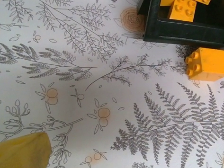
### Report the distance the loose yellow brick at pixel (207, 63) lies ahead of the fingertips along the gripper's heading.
13.1 cm

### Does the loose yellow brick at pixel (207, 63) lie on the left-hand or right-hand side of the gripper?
right

